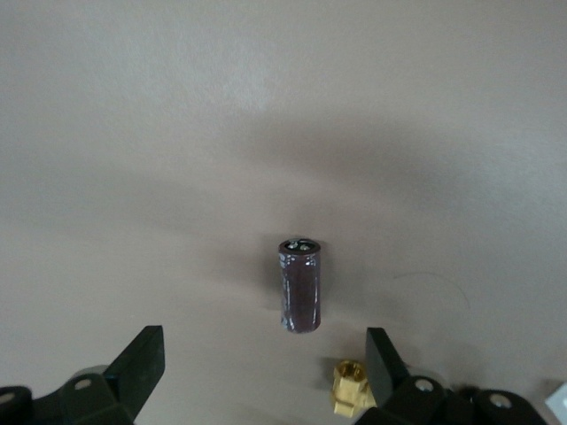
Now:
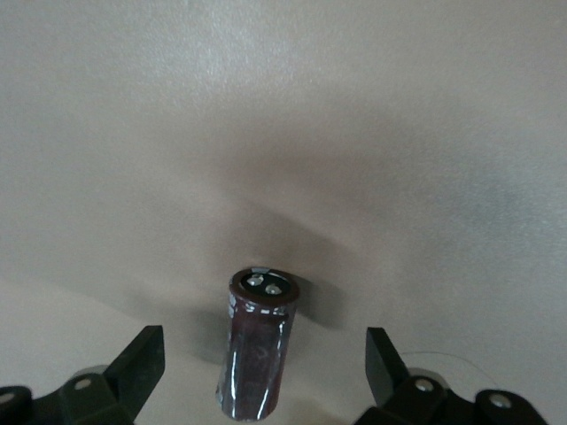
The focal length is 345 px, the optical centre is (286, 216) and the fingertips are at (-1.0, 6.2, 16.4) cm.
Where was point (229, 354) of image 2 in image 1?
[285, 291]
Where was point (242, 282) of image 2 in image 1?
[285, 247]
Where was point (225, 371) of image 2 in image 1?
[285, 304]
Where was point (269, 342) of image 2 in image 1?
[308, 278]
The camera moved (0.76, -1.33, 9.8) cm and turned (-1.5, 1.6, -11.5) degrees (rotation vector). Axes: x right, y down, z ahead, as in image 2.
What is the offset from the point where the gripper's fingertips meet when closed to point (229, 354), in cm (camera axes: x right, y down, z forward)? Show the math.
In image 1: (285, 291)
Lens distortion: small
Corrected for the turn = (285, 291) rotated by (1.5, -1.6, 11.5) degrees = (261, 279)
Parallax in y = 279 - 354 = -75 px
Pixels from centre = 279 - 216 = 63 px
Depth = (focal length * move down - pixels from centre * move ahead) / parallax = (345 * (-1.33) - 63 * 9.8) / (-75) = (-458.85 - 617.4) / (-75) = -1076.25 / (-75) = 14.3 cm
Right of the camera = (x - centre x) * depth / focal length = (229 - 286) * 14.3 / 345 = -2.4 cm
Down from the camera = (y - centre y) * depth / focal length = (354 - 216) * 14.3 / 345 = 5.7 cm
Offset = (right, down, depth) - fingertips = (-2.4, 5.7, 14.3) - (-1.0, 6.2, 16.4) = (-1.4, -0.5, -2.1) cm
If I closed now, would that point be between the fingertips? yes
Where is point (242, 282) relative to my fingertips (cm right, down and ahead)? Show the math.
In image 1: (285, 247)
Lens distortion: small
Corrected for the turn = (285, 247) rotated by (1.5, -1.6, 11.5) degrees = (270, 236)
Parallax in y = 236 - 282 = -46 px
Pixels from centre = 236 - 216 = 20 px
Depth = (focal length * move down - pixels from centre * move ahead) / parallax = (345 * (-1.33) - 20 * 9.8) / (-46) = (-458.85 - 196) / (-46) = -654.85 / (-46) = 14.2 cm
Right of the camera = (x - centre x) * depth / focal length = (242 - 286) * 14.2 / 345 = -1.8 cm
Down from the camera = (y - centre y) * depth / focal length = (282 - 216) * 14.2 / 345 = 2.7 cm
Offset = (right, down, depth) - fingertips = (-1.8, 2.7, 14.2) - (-1.0, 6.2, 16.4) = (-0.8, -3.5, -2.2) cm
If I closed now, would that point be between the fingertips? no
